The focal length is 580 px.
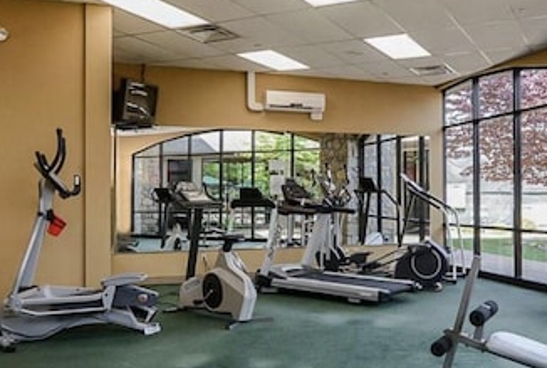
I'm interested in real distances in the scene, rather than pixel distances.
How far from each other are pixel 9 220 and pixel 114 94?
91.4 inches

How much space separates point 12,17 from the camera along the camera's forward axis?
18.9ft

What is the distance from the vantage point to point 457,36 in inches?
247

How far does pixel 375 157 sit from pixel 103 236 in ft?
15.8

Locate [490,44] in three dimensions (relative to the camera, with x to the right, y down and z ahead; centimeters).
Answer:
(253, -162, 656)

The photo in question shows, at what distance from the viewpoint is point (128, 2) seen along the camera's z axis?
19.0 ft

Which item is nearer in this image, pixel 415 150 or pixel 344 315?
pixel 344 315

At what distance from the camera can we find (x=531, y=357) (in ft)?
10.3

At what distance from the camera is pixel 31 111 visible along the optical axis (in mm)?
5794

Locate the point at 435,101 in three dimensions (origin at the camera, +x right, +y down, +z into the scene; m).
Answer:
(2.60, -1.31, 9.10)

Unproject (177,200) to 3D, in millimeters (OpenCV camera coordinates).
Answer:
(-1086, 202, 6956)

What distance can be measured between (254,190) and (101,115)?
2043 mm

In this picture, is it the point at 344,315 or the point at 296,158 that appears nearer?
the point at 344,315

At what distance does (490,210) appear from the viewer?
7.91 meters

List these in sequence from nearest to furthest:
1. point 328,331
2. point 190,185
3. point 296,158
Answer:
1. point 328,331
2. point 190,185
3. point 296,158

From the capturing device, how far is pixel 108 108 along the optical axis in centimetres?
598

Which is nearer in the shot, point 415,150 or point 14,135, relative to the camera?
point 14,135

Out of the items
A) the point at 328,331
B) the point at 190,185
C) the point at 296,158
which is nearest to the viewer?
the point at 328,331

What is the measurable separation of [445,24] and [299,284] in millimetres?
3338

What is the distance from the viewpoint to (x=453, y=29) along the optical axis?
6.05 m

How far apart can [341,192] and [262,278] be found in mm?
1496

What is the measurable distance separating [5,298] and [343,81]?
5641 mm

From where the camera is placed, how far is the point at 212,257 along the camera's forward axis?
8.17 meters
